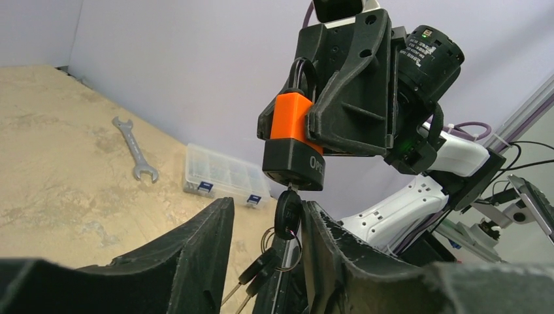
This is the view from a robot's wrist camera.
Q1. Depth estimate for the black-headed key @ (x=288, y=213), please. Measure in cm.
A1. 13.6 cm

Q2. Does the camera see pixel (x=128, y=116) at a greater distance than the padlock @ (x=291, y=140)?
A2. Yes

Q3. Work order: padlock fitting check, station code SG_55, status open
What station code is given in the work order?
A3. SG_55

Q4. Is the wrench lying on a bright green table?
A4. No, the tabletop is light tan.

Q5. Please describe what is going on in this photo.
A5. Two robot grippers are working together above a light tan table. One on a white arm holds an orange and black padlock, while the fingers nearest the camera grip a black-headed key at its underside. A metal wrench and a clear plastic case lie on the table behind them.

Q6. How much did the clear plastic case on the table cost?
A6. The photo can't show its price.

